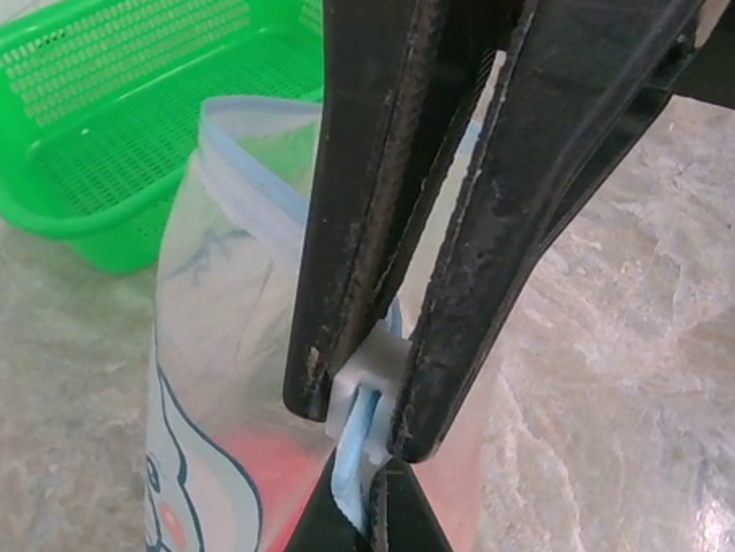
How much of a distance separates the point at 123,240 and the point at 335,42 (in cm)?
41.1

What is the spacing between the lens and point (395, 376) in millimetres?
76

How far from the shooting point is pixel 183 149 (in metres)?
0.56

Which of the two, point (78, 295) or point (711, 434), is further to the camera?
point (78, 295)

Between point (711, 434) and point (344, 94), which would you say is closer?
point (344, 94)

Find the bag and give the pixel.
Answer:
(224,352)

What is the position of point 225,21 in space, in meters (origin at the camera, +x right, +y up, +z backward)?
(-0.146, 0.262, -0.644)

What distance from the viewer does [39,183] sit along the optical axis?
1.776ft

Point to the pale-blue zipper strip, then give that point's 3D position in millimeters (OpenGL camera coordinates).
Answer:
(350,471), at (-2, -24, -79)

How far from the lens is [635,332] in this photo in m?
0.45

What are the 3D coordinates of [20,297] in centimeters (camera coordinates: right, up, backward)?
(-26.5, -1.6, -47.8)

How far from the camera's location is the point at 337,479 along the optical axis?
0.257 feet

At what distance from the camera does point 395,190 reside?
69 millimetres

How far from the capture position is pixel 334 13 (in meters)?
0.06

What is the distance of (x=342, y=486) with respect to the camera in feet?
0.25

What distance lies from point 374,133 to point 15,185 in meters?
0.50

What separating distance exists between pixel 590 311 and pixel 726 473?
0.13 m

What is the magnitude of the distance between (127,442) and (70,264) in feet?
0.54

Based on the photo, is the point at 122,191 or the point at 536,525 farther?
the point at 122,191
